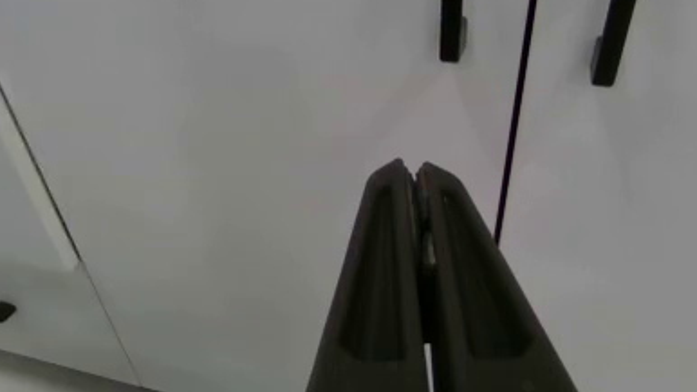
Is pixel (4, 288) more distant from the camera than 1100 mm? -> no
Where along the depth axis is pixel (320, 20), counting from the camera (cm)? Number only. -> 33.1
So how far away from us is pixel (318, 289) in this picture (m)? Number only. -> 0.481
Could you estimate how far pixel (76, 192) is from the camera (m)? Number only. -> 0.514
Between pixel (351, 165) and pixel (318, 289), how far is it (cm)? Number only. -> 13.7
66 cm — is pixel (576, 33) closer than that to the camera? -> yes
